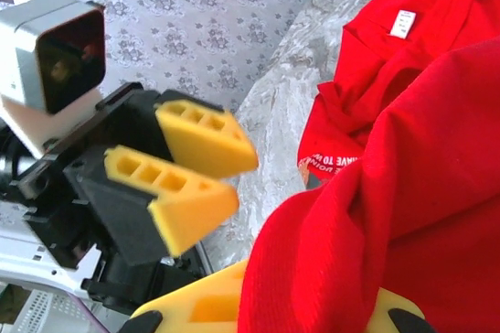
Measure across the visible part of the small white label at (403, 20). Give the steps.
Actual span ≈ 3.3 cm
Edges: (397, 37), (408, 11)
Apparent span = √((408 − 397)² + (37 − 11)²) = 28 px
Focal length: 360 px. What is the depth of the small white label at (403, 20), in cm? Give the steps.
Depth = focal length × actual span ÷ apparent span = 360 × 3.3 ÷ 28 = 42.4 cm
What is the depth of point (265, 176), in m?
0.526
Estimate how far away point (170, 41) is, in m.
0.699
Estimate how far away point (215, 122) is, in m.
0.205
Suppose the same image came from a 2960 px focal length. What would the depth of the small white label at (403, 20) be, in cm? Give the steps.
Depth = focal length × actual span ÷ apparent span = 2960 × 3.3 ÷ 28 = 348.9 cm
